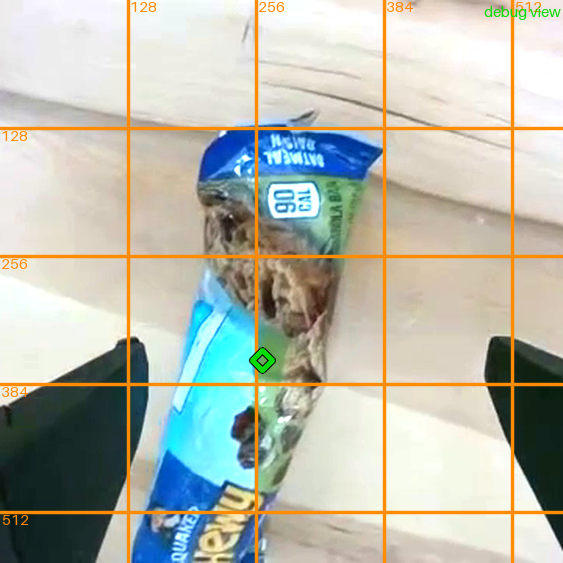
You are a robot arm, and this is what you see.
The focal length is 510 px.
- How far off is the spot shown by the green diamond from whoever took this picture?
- 11.8 cm
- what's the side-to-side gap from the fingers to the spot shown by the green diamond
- Left by 1.5 cm
